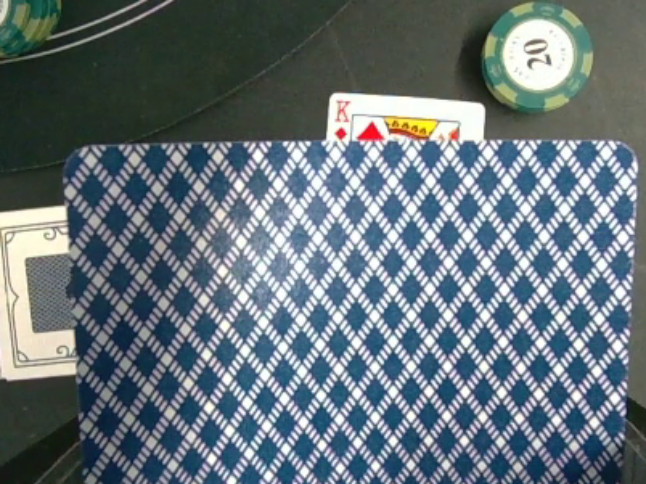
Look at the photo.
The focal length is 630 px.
Query: Does moving the blue-backed card at <352, 354> a short way to the right in the image take it farther from the green chip at <537, 58>?
Result: no
Query: If you swept your gaze across the photo from one side edge to the other, which edge, right or left, should you start from to reach the green chip at <537, 58> as early as possible?
Result: right
Query: If the lens is focused on the blue-backed card at <352, 354>, should I tell the photographer to turn the focus nearer or farther to sharpen the king?
Result: farther
Query: A robot reported the blue-backed card at <352, 354> as the less distant object compared with the green chip at <537, 58>. Was that report accurate?
Result: yes
